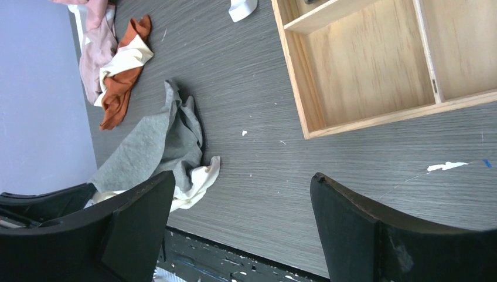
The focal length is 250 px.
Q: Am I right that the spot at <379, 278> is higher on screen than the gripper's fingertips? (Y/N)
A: N.
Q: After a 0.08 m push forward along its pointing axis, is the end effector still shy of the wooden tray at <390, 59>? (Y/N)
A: Y.
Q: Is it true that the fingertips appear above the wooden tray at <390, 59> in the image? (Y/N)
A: N.
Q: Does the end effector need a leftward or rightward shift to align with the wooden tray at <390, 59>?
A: right
